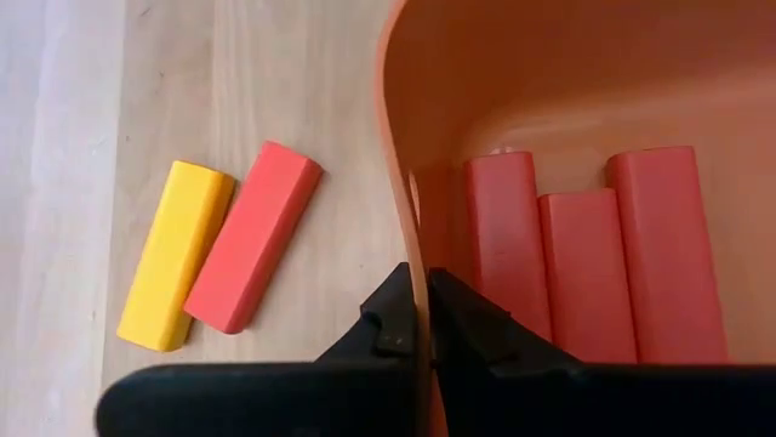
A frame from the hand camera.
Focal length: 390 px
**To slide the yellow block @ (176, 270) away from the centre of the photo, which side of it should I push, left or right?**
Right

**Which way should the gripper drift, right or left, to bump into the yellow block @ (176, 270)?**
Left

